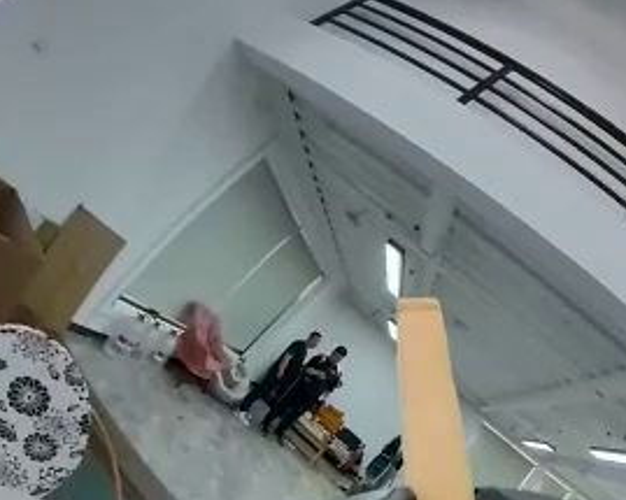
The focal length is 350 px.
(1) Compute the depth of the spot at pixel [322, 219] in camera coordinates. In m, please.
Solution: 5.142 meters
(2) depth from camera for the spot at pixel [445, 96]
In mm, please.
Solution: 2059 millimeters
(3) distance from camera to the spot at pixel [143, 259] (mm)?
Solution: 3363 millimeters
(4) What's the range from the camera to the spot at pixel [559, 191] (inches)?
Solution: 63.3 inches
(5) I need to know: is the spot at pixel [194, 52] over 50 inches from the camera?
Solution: Yes
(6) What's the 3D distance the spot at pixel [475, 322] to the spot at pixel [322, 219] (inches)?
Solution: 101.8 inches
